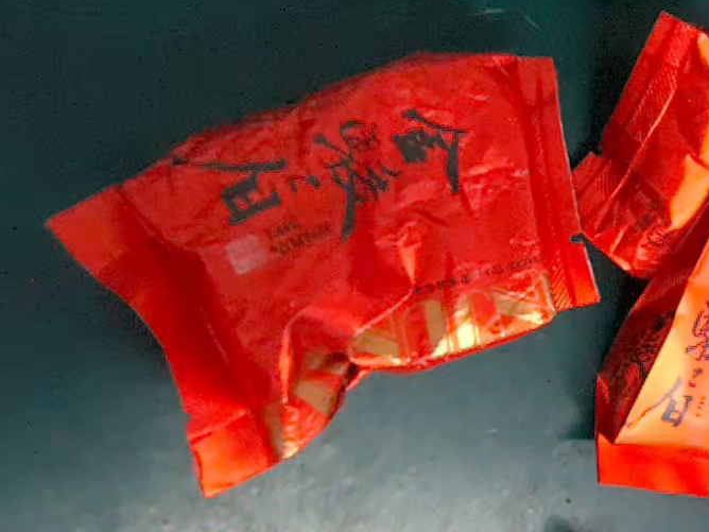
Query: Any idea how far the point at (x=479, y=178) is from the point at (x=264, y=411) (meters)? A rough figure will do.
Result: 0.06m
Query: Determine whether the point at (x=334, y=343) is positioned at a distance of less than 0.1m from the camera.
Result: no
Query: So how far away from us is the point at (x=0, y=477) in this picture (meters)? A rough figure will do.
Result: 0.16m
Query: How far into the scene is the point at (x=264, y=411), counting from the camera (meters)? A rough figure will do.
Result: 0.14m
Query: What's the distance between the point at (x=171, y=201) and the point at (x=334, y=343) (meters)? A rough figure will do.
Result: 0.03m
